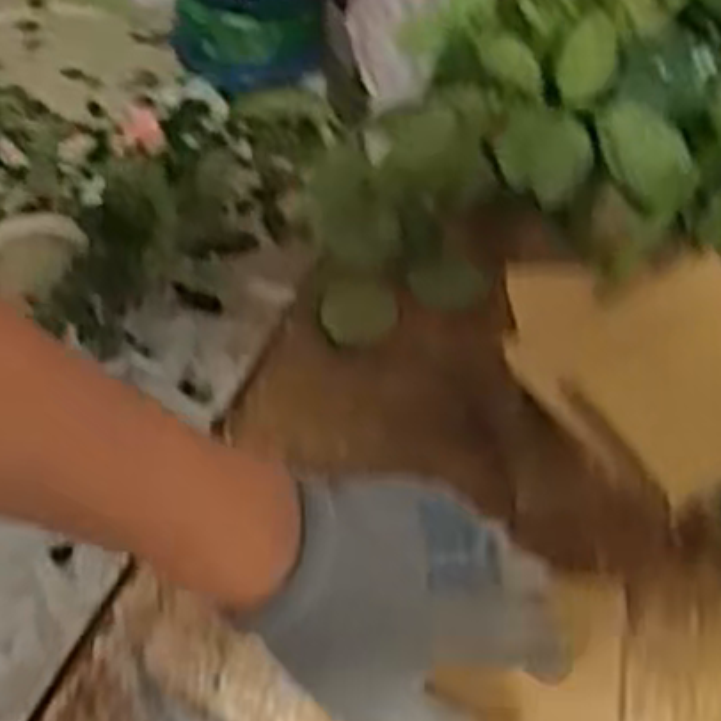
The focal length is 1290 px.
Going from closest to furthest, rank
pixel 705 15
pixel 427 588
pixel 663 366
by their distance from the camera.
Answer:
pixel 427 588 < pixel 663 366 < pixel 705 15

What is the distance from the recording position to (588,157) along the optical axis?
29.63 inches

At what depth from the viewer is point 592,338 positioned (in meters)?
0.661

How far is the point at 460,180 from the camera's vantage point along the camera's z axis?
2.660 feet

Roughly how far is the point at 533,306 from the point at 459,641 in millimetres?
253

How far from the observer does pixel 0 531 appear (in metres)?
1.181

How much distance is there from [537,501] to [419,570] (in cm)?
24.4

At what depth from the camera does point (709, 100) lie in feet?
2.500

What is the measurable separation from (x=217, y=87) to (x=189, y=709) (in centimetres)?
146.8

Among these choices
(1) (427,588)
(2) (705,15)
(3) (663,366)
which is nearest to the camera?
(1) (427,588)

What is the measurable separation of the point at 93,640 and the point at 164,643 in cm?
3.6

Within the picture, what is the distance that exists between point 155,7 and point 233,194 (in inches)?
17.80

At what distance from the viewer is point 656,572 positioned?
27.61 inches

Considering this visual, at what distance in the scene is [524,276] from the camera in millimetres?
691

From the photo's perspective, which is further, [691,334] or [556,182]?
[556,182]

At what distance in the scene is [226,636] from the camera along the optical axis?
2.139 feet

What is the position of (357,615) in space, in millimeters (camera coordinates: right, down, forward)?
(-1, 91, 457)

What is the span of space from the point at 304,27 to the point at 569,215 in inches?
44.64

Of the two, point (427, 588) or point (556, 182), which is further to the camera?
point (556, 182)

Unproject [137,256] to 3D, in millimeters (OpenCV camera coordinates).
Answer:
(-229, -106, 1318)

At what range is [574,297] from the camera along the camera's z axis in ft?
2.240

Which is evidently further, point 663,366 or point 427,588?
point 663,366

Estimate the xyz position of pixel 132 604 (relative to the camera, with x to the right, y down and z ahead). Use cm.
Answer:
(-11.9, 12.8, 66.5)
